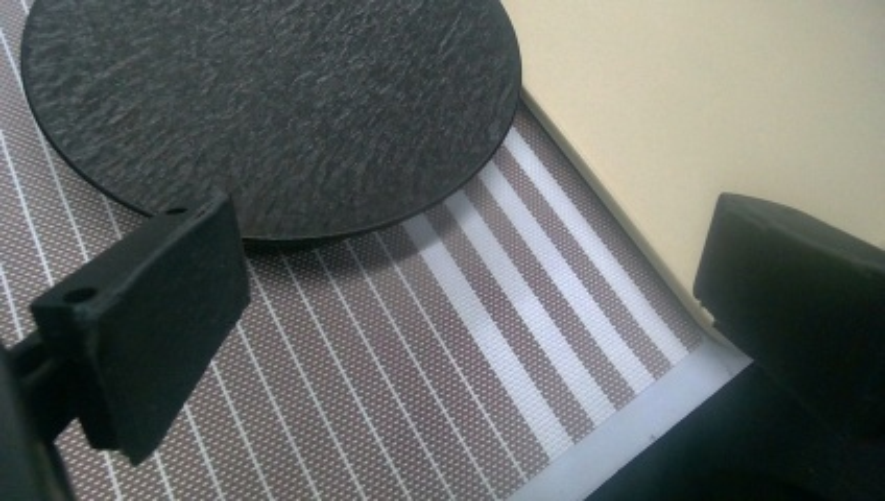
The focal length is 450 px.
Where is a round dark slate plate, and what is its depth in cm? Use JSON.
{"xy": [276, 111], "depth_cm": 19.6}
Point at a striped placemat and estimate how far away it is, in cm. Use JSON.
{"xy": [418, 385], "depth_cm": 16.9}
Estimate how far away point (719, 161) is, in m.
0.239
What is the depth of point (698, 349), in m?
0.195
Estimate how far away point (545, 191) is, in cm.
21.7
